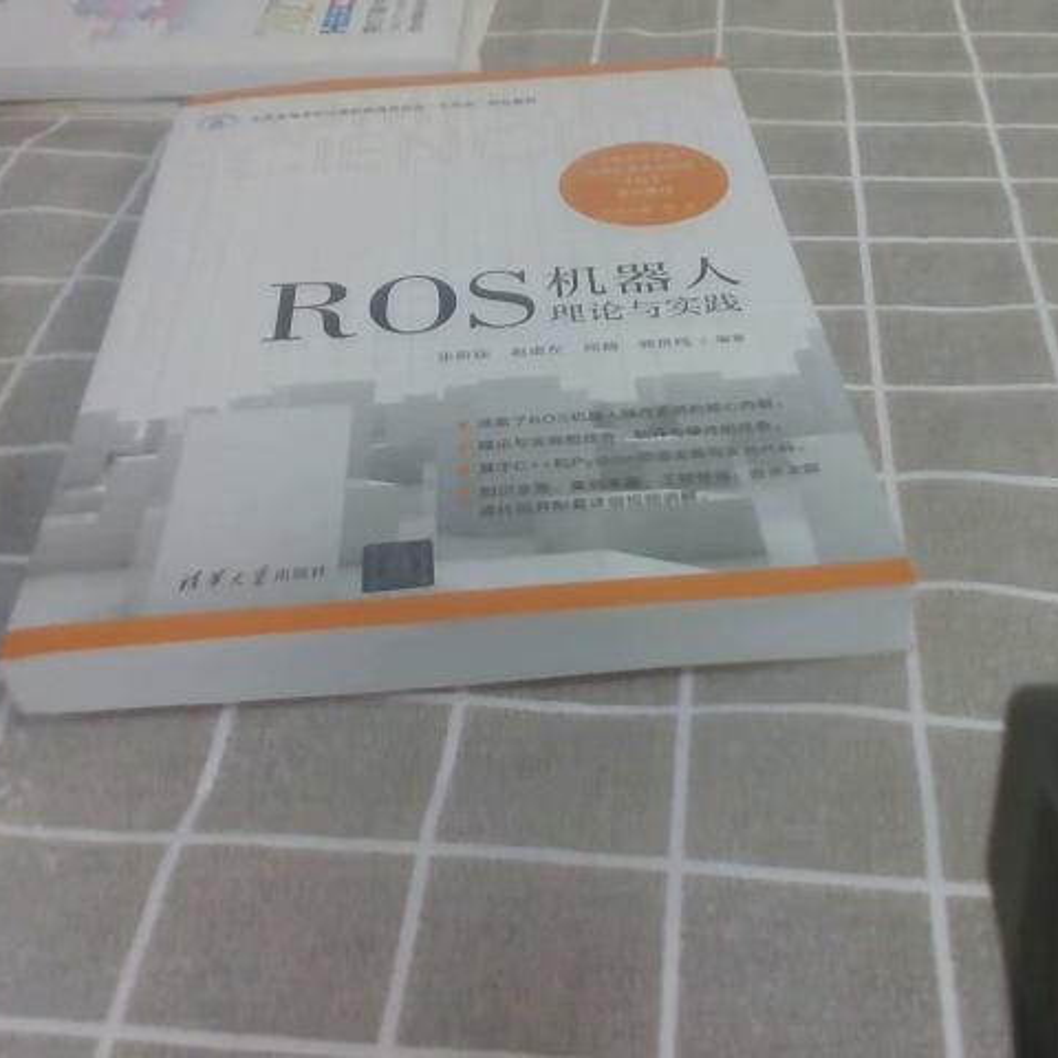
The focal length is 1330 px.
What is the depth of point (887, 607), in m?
0.278
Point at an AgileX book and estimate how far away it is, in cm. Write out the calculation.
Position in the image: (466, 397)
Endpoints: (83, 405), (833, 355)
Apparent size = sqrt((833 - 83)^2 + (405 - 355)^2) = 752 px
True size ≈ 18.5 cm
Distance from the camera = focal length * true size / apparent size = 1330 * 18.5 / 752 = 32.7 cm
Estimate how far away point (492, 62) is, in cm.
51.7
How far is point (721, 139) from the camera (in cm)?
41.9
